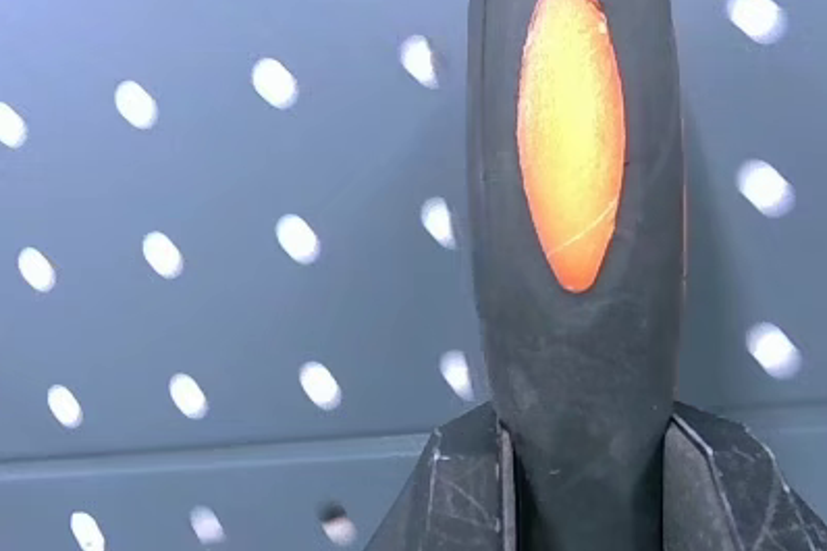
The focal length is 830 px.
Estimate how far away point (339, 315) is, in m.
0.135
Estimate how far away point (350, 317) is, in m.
0.135
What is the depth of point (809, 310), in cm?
12.8
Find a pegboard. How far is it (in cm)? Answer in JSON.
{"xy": [98, 200], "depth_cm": 13.7}
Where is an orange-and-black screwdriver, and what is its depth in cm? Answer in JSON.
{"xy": [574, 200], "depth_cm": 8.0}
